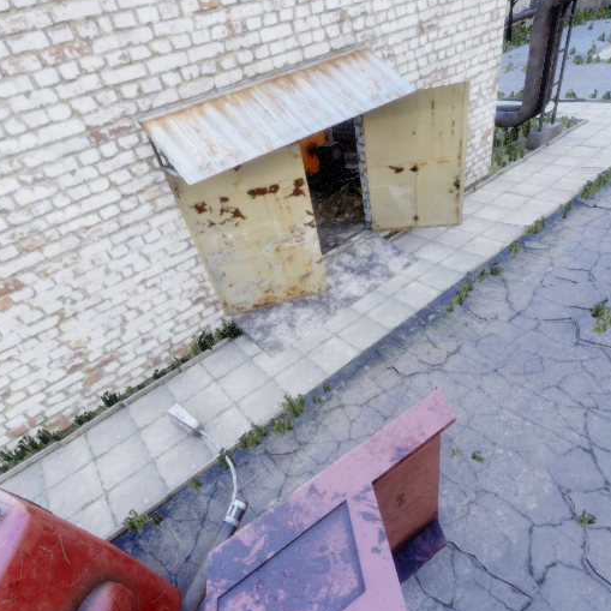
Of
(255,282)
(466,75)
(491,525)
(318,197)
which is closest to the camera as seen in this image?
(491,525)

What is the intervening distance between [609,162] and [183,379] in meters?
16.3

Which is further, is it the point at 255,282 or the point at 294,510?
the point at 255,282

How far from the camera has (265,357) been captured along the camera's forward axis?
31.5ft

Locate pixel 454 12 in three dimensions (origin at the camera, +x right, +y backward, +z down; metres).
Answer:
(4.26, -11.44, -8.31)

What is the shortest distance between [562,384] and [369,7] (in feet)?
31.9

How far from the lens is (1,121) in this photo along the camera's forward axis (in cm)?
657

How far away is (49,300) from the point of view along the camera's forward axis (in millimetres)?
7901

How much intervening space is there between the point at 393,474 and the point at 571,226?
10.9 m

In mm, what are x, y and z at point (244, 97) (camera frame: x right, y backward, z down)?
(-1281, -8430, -4348)

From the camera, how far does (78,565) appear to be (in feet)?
12.9

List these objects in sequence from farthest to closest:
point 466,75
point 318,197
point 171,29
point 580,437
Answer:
1. point 318,197
2. point 466,75
3. point 171,29
4. point 580,437

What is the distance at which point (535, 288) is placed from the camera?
957 cm

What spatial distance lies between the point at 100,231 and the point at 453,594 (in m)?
8.78

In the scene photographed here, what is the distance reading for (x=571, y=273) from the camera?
9.70 meters

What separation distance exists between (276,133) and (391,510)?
23.4 feet

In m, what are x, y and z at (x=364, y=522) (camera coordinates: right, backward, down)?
(0.48, -3.02, 1.78)

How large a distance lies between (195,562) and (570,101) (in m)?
26.0

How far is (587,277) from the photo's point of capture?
9.44 m

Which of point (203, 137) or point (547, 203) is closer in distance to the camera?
point (203, 137)

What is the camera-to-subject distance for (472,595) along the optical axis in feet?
16.0

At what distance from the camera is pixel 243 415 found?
8.23m
